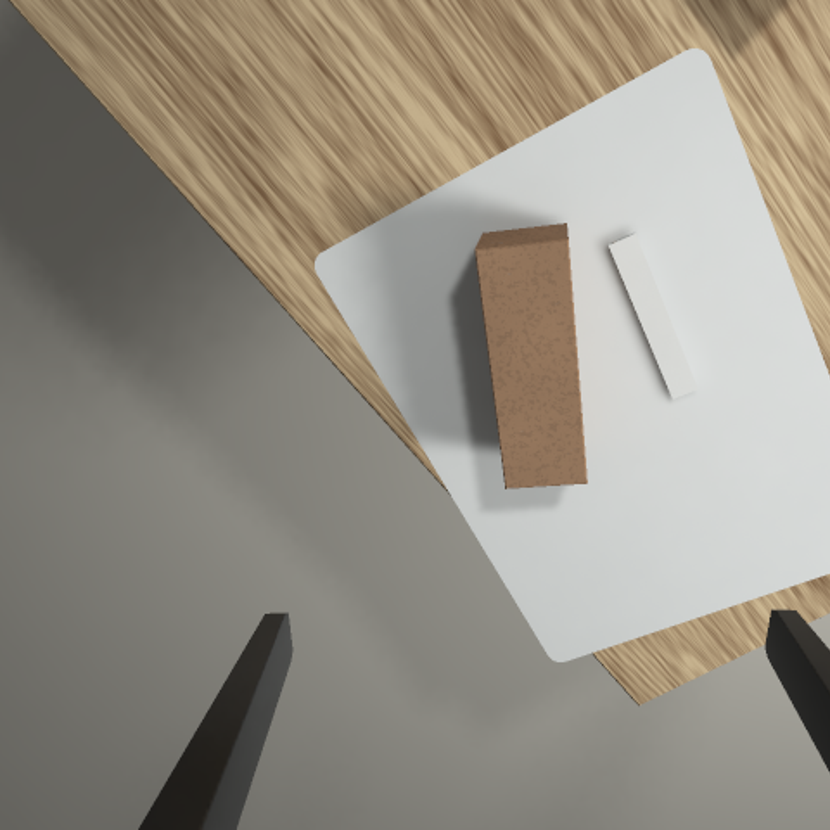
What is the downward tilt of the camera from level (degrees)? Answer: 64
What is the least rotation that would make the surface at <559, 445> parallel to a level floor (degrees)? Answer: 0
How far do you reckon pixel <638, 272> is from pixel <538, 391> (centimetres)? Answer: 8.4
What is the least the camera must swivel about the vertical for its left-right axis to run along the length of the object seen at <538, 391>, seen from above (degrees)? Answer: 81
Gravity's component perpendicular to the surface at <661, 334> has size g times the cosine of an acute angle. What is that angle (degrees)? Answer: 0
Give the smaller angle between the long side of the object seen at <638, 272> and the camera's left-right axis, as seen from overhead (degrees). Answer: 62
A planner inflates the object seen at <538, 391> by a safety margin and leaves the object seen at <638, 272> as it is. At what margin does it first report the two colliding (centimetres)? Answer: 2.0
